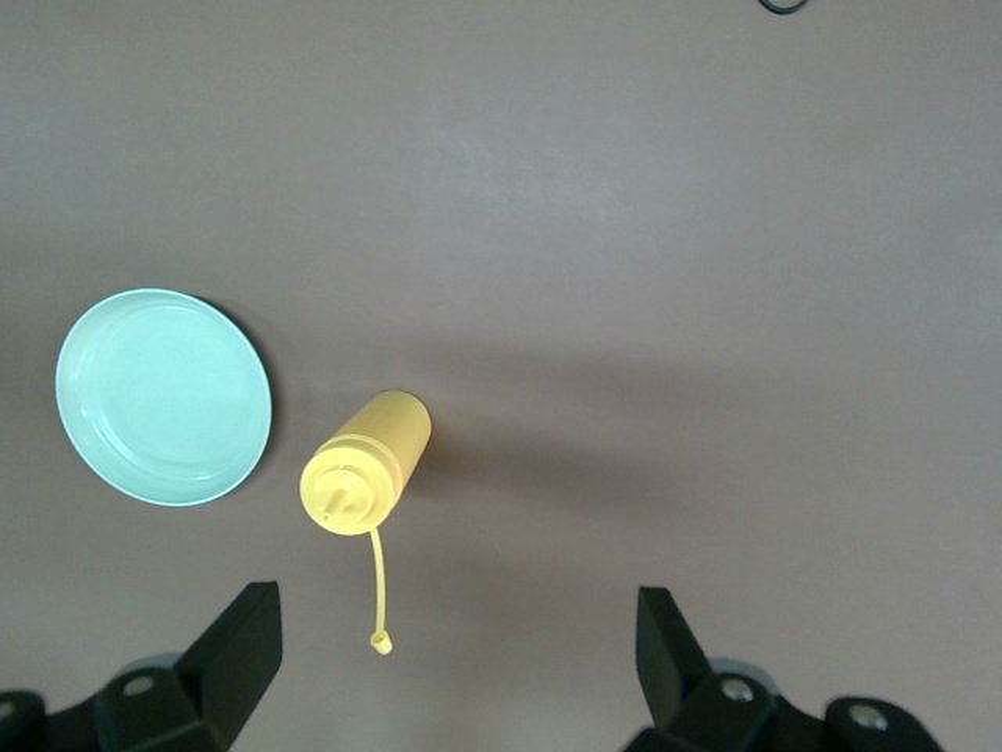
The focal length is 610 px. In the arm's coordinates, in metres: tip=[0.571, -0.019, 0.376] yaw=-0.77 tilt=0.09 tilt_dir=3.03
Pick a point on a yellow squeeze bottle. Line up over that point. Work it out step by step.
Yellow squeeze bottle: at (353, 481)
Going straight down, the gripper lands at: (517, 374)
Gap right in the image ≈ -0.100 m
Gap up in the image ≈ -0.042 m
Image right, in the arm's axes = (cos(yaw), sin(yaw)) = (cos(-0.77), sin(-0.77)) = (0.718, -0.696)
Image up, in the arm's axes = (-sin(yaw), cos(yaw)) = (0.696, 0.718)
Move = gap right × image right + gap up × image up = -0.100 × (0.718, -0.696) + (-0.042) × (0.696, 0.718) = (-0.101, 0.039) m
Goal = tip + move = (0.571, -0.019) + (-0.101, 0.039) = (0.470, 0.020) m
Distance to move = √((-0.101)² + 0.039²) = 0.108 m
Lined up before moving (within 0.02 m)? 0.108 ≥ 0.02, so no
